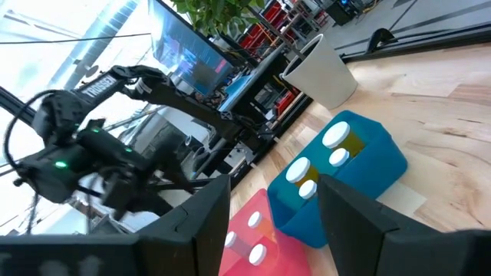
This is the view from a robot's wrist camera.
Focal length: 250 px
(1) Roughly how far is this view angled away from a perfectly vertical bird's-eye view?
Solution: 79 deg.
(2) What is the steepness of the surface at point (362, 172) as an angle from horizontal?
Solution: 90 deg.
